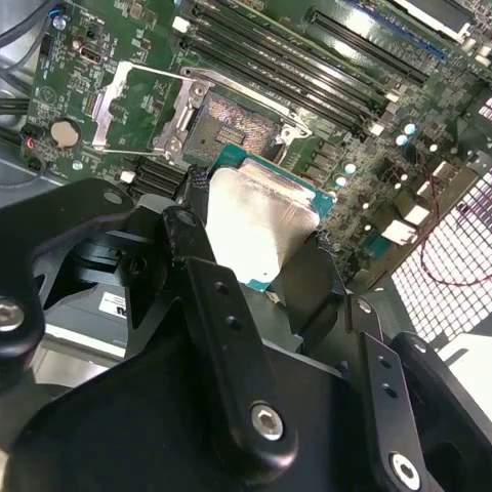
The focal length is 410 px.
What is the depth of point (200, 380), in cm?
7.0
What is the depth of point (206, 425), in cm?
6.4
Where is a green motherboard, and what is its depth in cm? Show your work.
Pixel: (350, 92)
Opposite edges: (26, 139), (457, 139)
Apparent size = 457 - 26 = 431 px
Real size ≈ 31.7 cm
Depth = focal length · real size / apparent size = 410 · 31.7 / 431 = 30.2 cm
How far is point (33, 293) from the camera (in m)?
0.066
